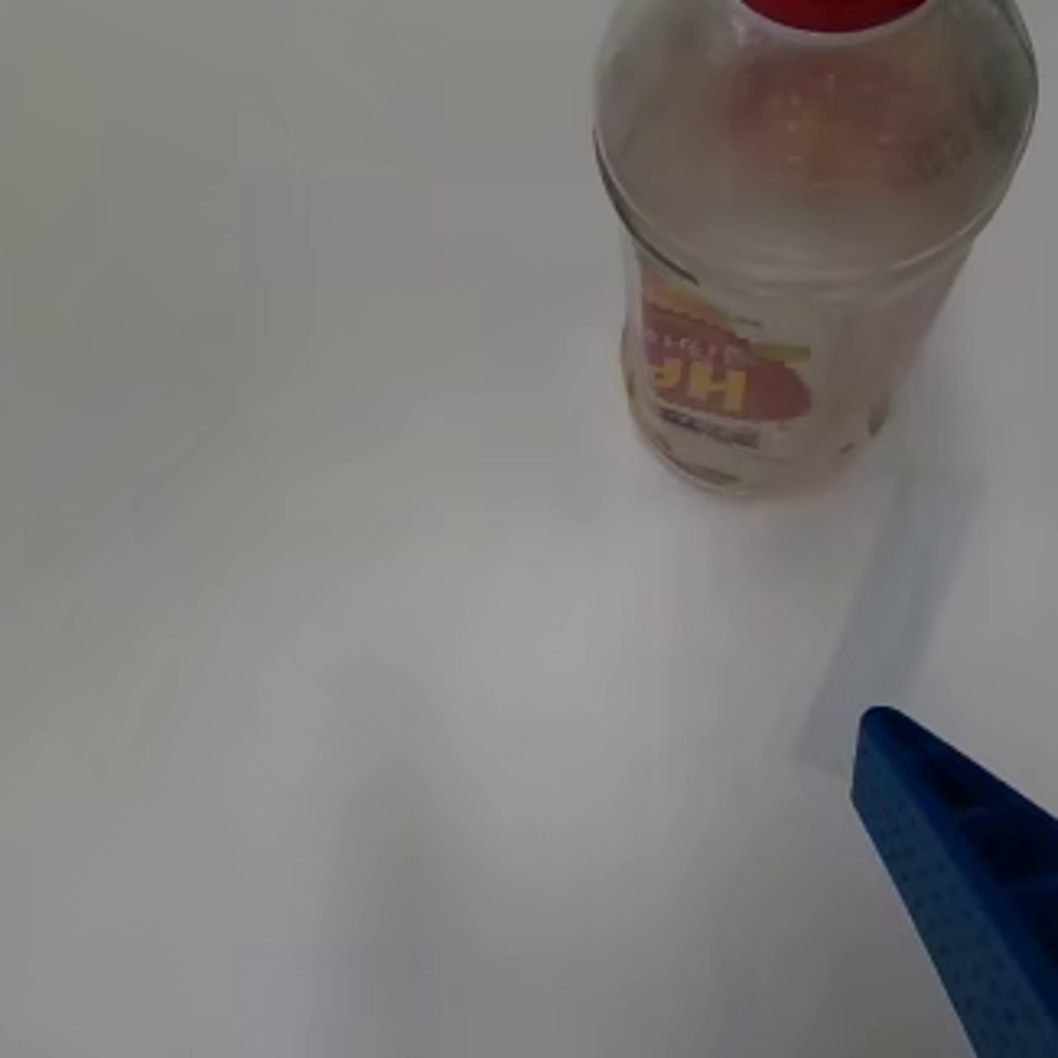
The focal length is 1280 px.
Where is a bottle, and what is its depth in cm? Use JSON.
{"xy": [799, 141], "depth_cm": 18.1}
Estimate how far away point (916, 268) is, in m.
0.20
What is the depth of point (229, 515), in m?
0.36
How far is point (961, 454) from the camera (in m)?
0.33
